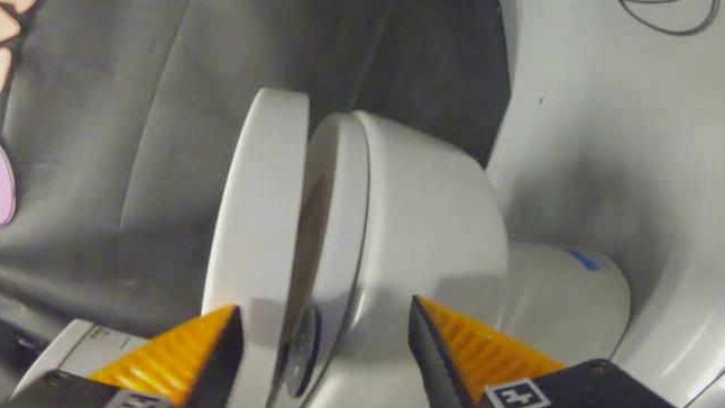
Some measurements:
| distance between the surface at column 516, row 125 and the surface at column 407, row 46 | 27.2 centimeters |
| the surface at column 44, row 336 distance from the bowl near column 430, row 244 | 103.5 centimeters |
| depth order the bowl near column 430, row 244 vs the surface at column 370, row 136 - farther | the surface at column 370, row 136 |
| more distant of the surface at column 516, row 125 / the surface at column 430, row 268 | the surface at column 516, row 125 |
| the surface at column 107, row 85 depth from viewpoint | 55.8 centimeters |
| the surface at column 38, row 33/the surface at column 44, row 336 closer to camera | the surface at column 38, row 33 |
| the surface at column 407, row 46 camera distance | 62.8 centimeters |
